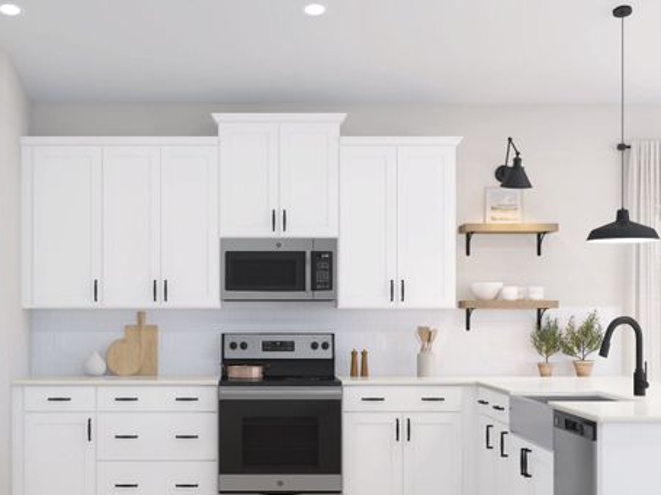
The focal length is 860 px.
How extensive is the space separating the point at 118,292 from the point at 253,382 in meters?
1.15

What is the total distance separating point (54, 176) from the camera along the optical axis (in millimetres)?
5879

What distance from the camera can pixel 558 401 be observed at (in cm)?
456

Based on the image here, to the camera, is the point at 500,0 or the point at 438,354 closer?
the point at 500,0

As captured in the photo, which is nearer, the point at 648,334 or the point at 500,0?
the point at 500,0

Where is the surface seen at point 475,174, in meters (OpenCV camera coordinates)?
(1.06, -0.52, 6.54)

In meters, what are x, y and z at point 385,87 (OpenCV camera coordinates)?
(0.37, -1.12, 6.24)

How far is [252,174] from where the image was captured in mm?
5968

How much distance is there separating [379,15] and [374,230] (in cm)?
149

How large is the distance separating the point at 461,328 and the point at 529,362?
1.84ft

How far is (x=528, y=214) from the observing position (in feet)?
21.5

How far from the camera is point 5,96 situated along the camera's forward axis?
5572 millimetres

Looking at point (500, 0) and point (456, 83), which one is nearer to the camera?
point (500, 0)

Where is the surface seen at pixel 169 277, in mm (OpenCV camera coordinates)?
(-1124, 213, 5909)

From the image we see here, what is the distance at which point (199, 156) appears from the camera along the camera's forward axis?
19.6 feet

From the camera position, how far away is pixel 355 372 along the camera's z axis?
617 centimetres

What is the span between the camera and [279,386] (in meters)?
5.60

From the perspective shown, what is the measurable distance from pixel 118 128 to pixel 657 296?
162 inches

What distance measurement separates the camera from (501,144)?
6585 mm

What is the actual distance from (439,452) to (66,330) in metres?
2.80

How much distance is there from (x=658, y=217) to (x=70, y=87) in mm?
4343
